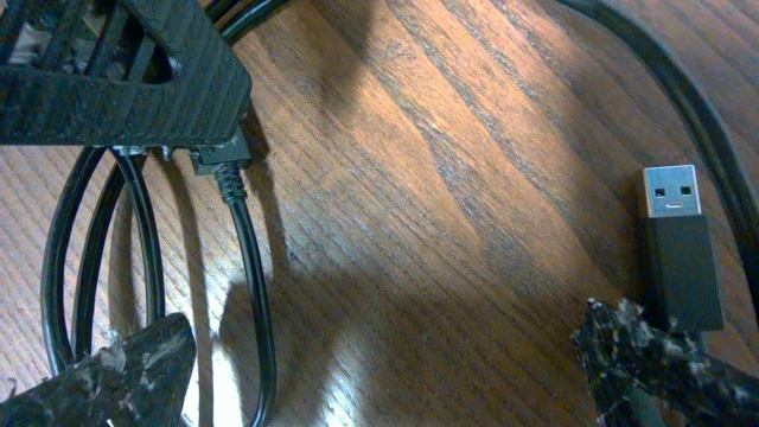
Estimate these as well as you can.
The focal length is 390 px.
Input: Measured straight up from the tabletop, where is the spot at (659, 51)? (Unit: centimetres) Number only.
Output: 0.0
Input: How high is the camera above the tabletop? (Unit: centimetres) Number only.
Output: 10.4
